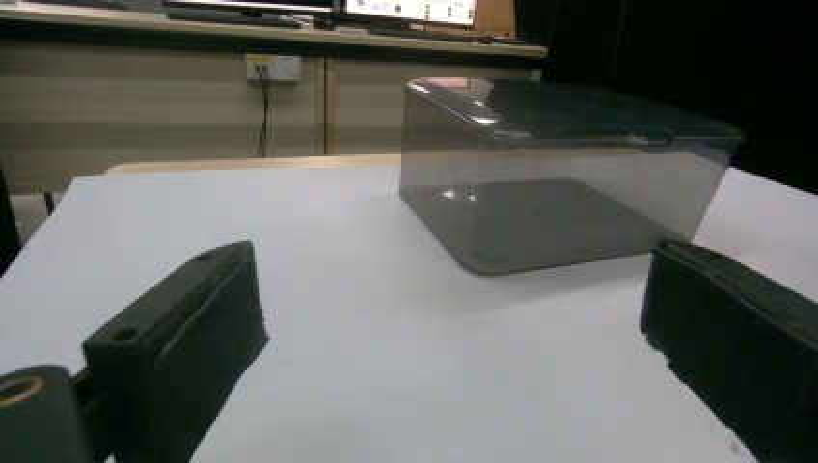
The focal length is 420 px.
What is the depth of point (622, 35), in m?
1.34
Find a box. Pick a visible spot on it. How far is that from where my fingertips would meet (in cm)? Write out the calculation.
Where the fingertips would meet: pixel (445, 259), depth: about 11.4 cm
Box: pixel (568, 164), depth: about 26.3 cm
Forward = object depth - fingertip depth = 26.3 - 11.4 = 14.9 cm
Right of the fingertips: about 9.0 cm
Down from the fingertips: about -5.0 cm
Total distance = sqrt(forward^2 + right^2 + down^2) = sqrt(14.9^2 + 9.0^2 + (-5.0)^2) = 18.1 cm
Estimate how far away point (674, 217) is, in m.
0.33
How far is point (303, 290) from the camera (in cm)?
25.8
